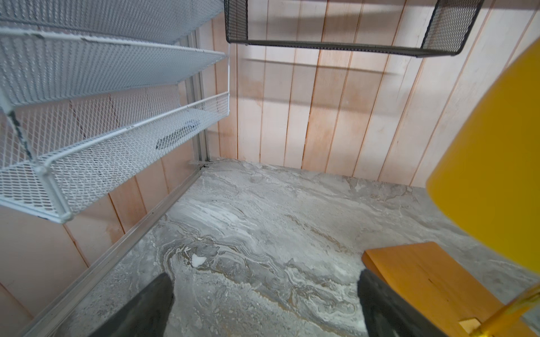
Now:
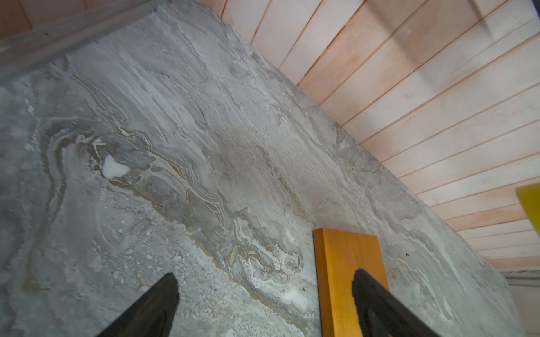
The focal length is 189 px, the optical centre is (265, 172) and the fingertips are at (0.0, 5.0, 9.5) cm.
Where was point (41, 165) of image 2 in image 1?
[161, 271]
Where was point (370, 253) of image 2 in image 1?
[435, 259]
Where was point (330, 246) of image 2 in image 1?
[381, 263]
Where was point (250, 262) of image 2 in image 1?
[311, 299]
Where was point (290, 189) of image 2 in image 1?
[325, 234]
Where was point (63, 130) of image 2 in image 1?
[169, 249]
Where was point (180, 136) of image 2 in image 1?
[231, 229]
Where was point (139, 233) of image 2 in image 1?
[220, 296]
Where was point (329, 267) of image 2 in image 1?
[389, 280]
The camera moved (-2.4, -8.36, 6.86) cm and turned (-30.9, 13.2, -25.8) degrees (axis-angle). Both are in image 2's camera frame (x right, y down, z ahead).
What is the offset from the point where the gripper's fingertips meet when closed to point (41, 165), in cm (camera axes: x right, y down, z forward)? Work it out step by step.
Match in image 1: (161, 271)
Lens distortion: small, but non-square pixels can throw off triangulation
Depth by eye ≈ 14.7 cm
Right of the camera = (x - centre x) · depth / focal length = (41 - 265) · 14.7 / 189 = -17.4 cm
Down from the camera = (y - centre y) · depth / focal length = (165 - 172) · 14.7 / 189 = -0.5 cm
Offset = (right, down, depth) - fingertips = (-17.4, -0.5, 14.7) - (0.0, 5.0, 9.5) = (-17.4, -5.5, 5.2) cm
Would the fingertips close on that exact spot? no
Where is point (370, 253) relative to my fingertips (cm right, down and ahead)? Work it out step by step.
Match in image 1: (435, 259)
Lens distortion: small
Without the rotation = (435, 259) rotated by (30.9, -13.2, 25.8) degrees = (333, 190)
Parallax in y = 190 - 253 = -63 px
Pixels from centre = 190 - 172 = 18 px
Depth = (focal length · move down - pixels from centre · move ahead) / parallax = (189 · (-8.36) - 18 · 6.86) / (-63) = (-1580.04 - 123.48) / (-63) = -1703.52 / (-63) = 27.0 cm
Right of the camera ≈ 15.1 cm
Down from the camera ≈ 10.9 cm
Offset = (right, down, depth) - fingertips = (15.1, 10.9, 27.0) - (0.0, 5.0, 9.5) = (15.1, 5.9, 17.5) cm
Would the fingertips close on that exact spot? no
